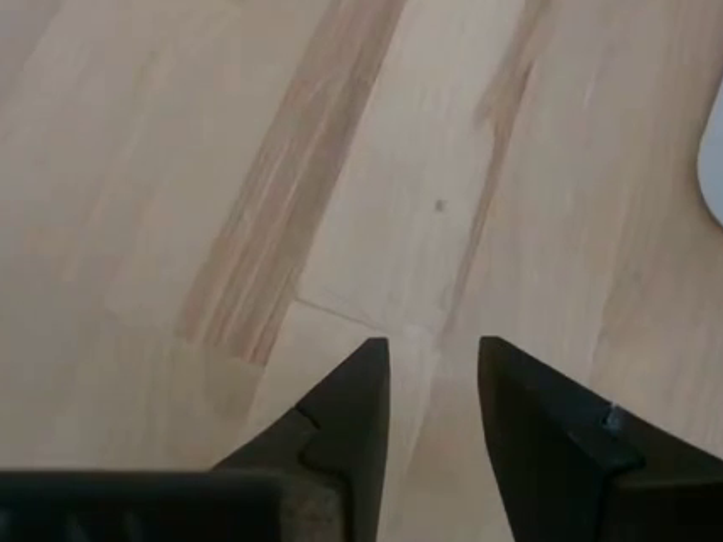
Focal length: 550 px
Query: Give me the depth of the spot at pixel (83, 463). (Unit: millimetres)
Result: 138
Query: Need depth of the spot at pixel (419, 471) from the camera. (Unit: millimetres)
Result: 150
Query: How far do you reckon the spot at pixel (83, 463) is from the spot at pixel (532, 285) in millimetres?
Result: 131
